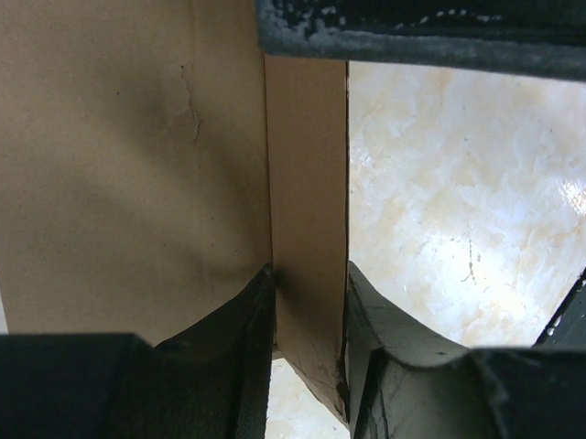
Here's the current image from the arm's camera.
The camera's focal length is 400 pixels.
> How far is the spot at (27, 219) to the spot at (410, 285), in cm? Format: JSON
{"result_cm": 20}
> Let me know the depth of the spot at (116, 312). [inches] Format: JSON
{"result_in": 7}
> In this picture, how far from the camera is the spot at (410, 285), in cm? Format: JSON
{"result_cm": 24}
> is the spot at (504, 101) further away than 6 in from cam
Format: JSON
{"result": true}
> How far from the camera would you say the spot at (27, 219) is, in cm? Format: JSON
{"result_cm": 17}
